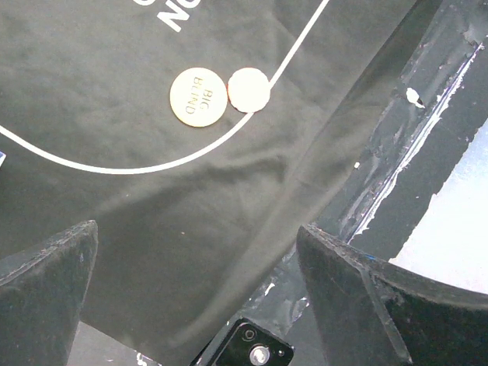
In camera coordinates, the yellow disc at (198, 91) has a depth of 294 mm.
Measured across, the yellow disc at (198, 91) comes to 51 mm.
